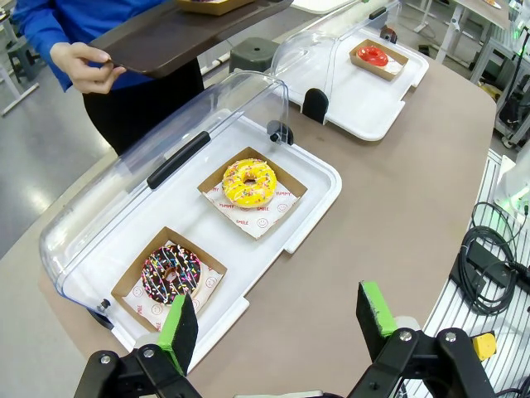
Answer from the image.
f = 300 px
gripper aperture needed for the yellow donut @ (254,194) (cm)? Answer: 9.0
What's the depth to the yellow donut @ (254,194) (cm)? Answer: 49.1
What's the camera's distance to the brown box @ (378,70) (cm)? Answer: 70.1
